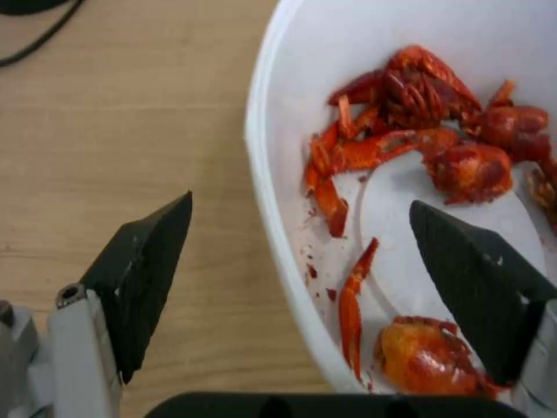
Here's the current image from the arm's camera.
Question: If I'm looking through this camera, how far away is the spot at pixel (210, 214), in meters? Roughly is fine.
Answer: The spot at pixel (210, 214) lies at roughly 0.22 meters from the camera.

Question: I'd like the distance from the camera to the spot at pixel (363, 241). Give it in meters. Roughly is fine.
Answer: The camera is separated from the spot at pixel (363, 241) by 0.19 meters.

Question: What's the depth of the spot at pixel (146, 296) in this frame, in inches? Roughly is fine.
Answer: The camera sees the spot at pixel (146, 296) at a depth of 4 inches.

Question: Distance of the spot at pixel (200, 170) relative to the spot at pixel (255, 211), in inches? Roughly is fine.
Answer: The spot at pixel (255, 211) and the spot at pixel (200, 170) sit about 2 inches from each other.

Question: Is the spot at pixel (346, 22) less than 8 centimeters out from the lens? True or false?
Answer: False.

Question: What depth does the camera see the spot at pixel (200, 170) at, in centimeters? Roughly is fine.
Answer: The distance from the camera to the spot at pixel (200, 170) is 24 centimeters.

